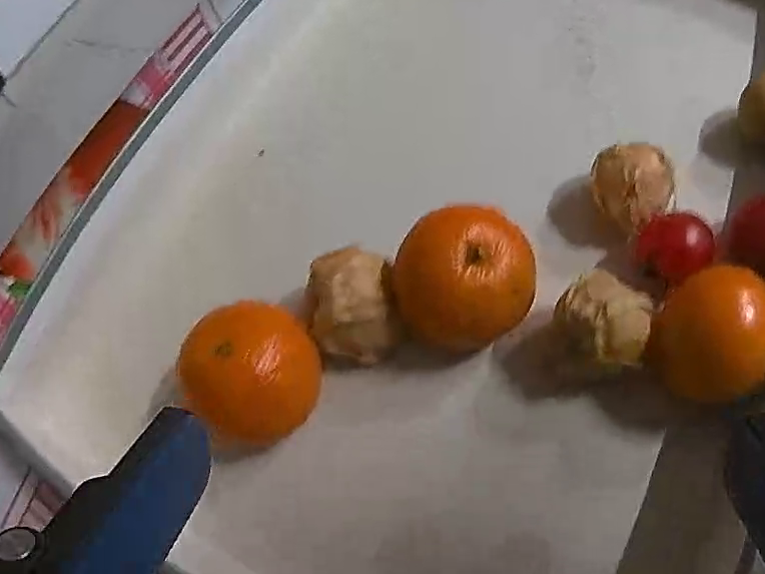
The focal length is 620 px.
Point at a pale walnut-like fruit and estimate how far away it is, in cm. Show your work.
Position in the image: (353, 322)
Edge pixels: (338, 249), (363, 365)
Apparent size = sqrt((363 - 338)^2 + (365 - 249)^2) = 119 px
True size ≈ 3.2 cm
Depth = focal length * true size / apparent size = 620 * 3.2 / 119 = 16.7 cm
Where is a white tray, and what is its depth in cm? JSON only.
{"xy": [470, 32], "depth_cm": 24.0}
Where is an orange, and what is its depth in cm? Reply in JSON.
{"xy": [247, 363], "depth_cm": 14.4}
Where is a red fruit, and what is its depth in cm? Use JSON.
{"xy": [676, 244], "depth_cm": 16.1}
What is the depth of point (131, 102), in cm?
20.1
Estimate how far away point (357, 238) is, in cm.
19.6
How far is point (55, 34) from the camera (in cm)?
121.4
